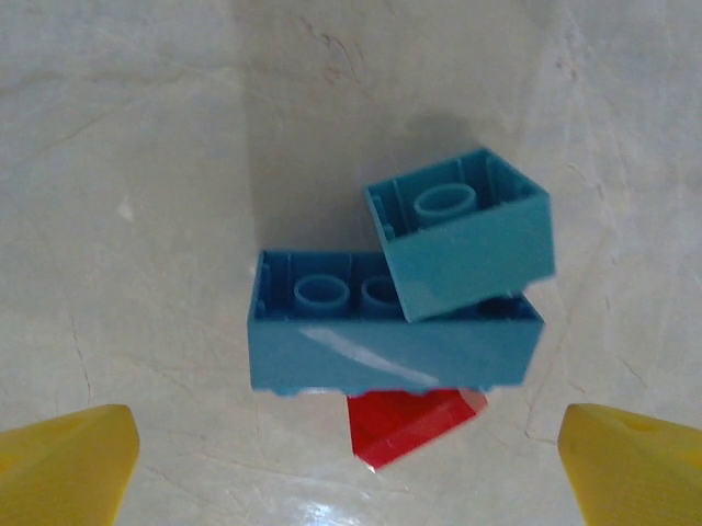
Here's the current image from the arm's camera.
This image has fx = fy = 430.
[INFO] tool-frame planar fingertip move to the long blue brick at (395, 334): 10 mm to the right and 20 mm up
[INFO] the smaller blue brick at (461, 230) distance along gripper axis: 6 mm
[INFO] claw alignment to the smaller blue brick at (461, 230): 21 mm to the right and 43 mm up
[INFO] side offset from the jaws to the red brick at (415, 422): 17 mm to the right
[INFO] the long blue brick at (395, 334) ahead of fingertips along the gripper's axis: 6 mm
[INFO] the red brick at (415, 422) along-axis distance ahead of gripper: 10 mm
